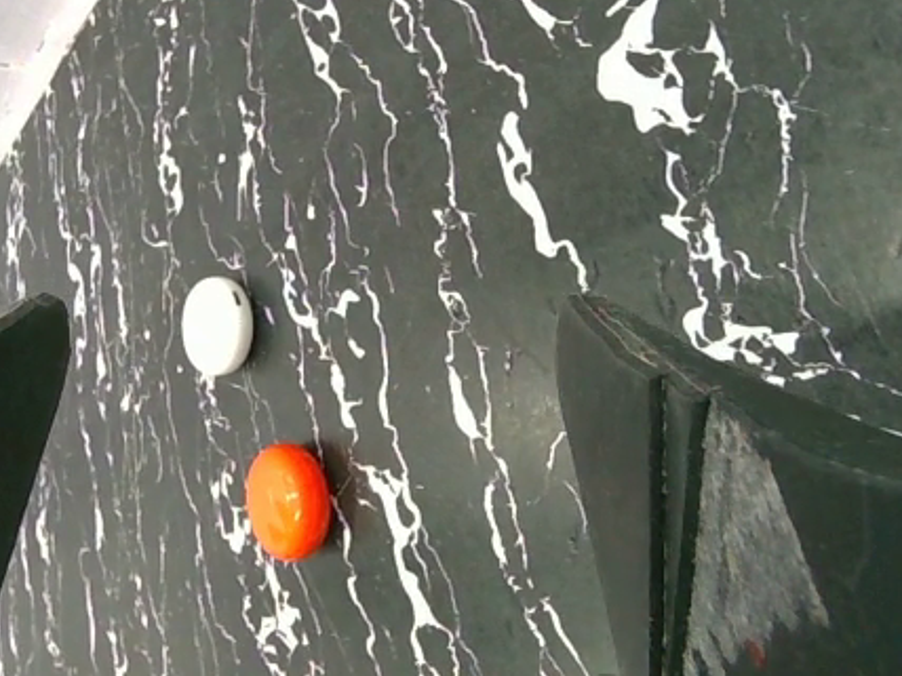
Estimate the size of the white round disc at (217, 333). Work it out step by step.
Actual span ≈ 4.9 cm
Endpoints: (217, 276), (217, 375)
Span in pixels = 375 - 276 = 99 px
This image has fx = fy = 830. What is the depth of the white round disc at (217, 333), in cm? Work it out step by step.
Distance from the camera = focal length * actual span / span in pixels = 830 * 4.9 / 99 = 41.1 cm
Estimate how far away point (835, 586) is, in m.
0.07
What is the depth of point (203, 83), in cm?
46.8
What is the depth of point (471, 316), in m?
0.30
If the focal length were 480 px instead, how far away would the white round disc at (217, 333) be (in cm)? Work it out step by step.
Distance from the camera = focal length * actual span / span in pixels = 480 * 4.9 / 99 = 23.8 cm
